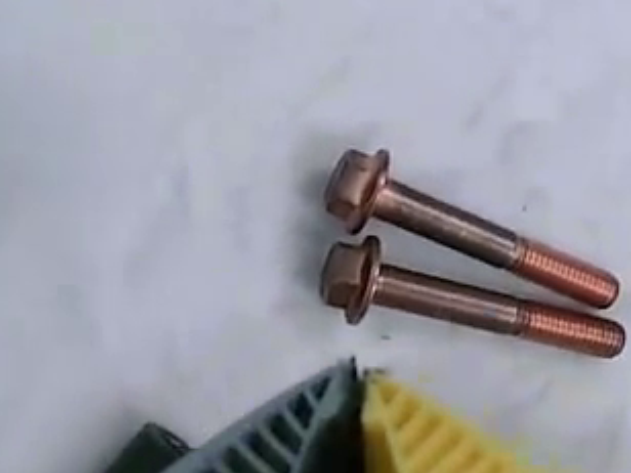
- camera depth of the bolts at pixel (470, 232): 21 cm
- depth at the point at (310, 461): 11 cm
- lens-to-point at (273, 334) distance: 22 cm
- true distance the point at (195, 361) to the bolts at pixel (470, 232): 7 cm
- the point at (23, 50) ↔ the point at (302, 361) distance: 10 cm
